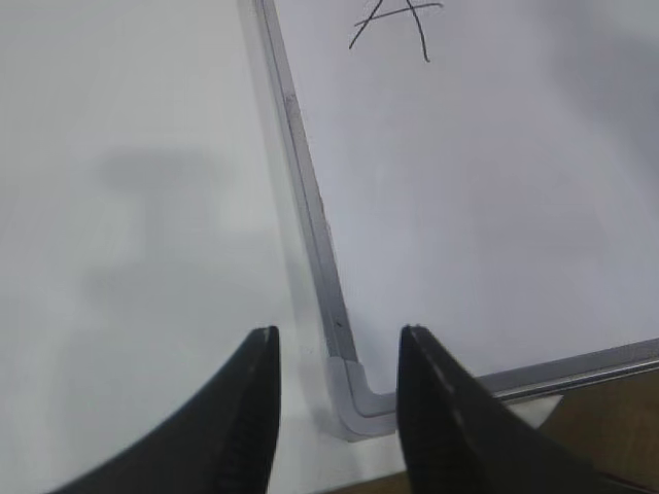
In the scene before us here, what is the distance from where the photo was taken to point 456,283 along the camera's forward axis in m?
0.367

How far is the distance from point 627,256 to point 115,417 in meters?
0.372

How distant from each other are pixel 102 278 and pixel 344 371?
18.6 cm

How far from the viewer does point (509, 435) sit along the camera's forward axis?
0.246 feet

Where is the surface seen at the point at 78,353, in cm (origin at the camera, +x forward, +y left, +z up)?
(34.0, 16.9, -8.1)

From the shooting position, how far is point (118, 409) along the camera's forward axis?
1.060 ft

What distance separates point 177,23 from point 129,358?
29.9 cm

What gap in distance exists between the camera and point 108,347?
0.342m

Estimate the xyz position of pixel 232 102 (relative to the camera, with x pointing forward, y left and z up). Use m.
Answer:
(0.439, 0.087, 0.113)

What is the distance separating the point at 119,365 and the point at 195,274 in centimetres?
7.8

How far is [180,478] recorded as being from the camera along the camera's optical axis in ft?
0.209

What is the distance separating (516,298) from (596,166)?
0.140 meters

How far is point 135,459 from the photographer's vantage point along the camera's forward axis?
2.69 inches

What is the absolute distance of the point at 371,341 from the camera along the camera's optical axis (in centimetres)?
34.4

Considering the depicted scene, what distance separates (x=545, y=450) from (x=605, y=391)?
1.020ft

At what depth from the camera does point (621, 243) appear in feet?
1.256

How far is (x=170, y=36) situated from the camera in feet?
1.490

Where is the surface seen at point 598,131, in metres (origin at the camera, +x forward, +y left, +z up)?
(0.425, -0.222, 0.085)
